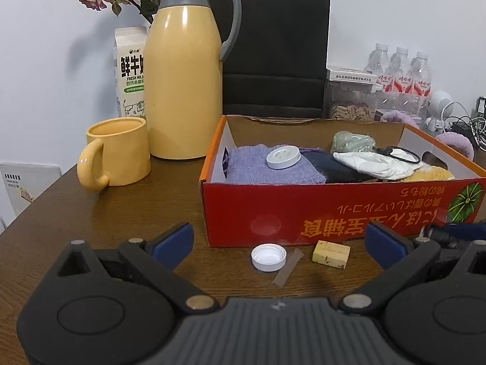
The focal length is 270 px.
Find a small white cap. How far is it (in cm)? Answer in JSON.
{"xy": [268, 257], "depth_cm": 21.5}
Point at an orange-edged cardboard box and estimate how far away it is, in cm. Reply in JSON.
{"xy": [244, 215], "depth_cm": 22.2}
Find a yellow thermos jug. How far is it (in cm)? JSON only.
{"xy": [184, 53], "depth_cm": 36.0}
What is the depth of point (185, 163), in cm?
40.5
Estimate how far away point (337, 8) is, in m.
0.577
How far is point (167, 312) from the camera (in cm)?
5.2
